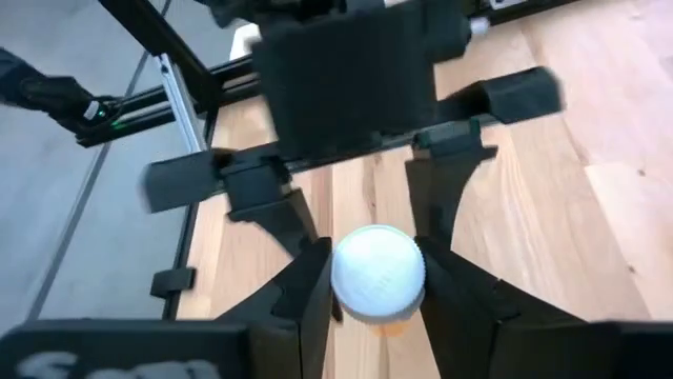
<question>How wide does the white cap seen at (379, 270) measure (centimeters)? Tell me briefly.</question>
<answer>roughly 3 centimeters</answer>
